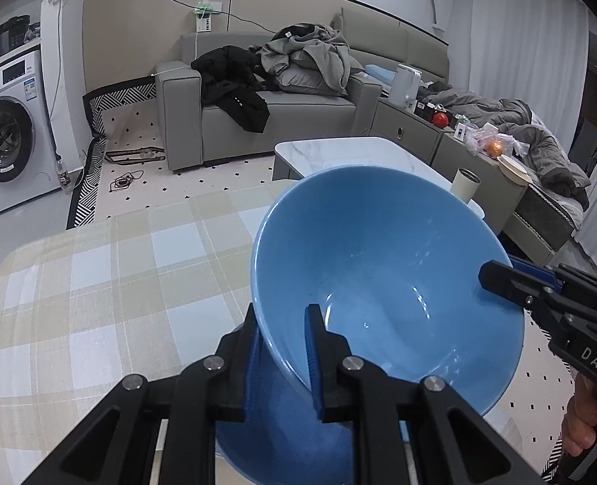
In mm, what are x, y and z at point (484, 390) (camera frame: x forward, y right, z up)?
(127, 127, -98)

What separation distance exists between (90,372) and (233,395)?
0.371 m

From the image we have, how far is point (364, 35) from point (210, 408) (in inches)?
126.04

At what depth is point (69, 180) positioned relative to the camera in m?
1.338

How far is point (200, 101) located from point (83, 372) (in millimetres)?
1550

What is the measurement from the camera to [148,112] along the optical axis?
1.918m

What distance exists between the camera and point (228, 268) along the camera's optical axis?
1.500 ft

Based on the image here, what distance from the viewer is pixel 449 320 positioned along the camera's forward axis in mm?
197

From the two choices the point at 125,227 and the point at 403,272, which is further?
the point at 125,227

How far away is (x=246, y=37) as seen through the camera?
5.716ft

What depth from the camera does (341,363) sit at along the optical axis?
0.079 meters

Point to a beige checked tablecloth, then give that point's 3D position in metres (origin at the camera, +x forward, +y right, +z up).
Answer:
(111, 282), at (0.384, -0.327, -0.071)

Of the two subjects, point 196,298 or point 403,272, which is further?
point 196,298

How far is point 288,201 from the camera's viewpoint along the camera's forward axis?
166mm

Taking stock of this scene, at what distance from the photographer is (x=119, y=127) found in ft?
6.085

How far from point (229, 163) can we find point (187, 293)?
157.2cm

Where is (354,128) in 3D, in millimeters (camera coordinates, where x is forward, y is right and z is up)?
(2126, 493, 974)
